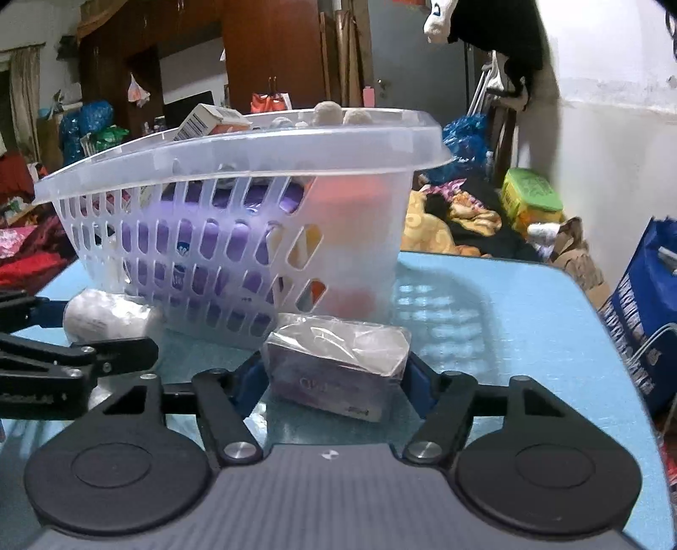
Question: the spot at (413, 244) further than 0.43 m from cam
Answer: Yep

Question: Please report the distance between the lens and the blue table at (508, 322). No need to be exact.
Answer: 0.20 m

Question: Locate the translucent slotted basket with one point.
Answer: (237, 229)

Question: How far is the spot at (566, 387) from where the picture was taken? No need to be exact.
Answer: 0.15 m

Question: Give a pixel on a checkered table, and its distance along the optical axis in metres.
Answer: I can't see the checkered table here.

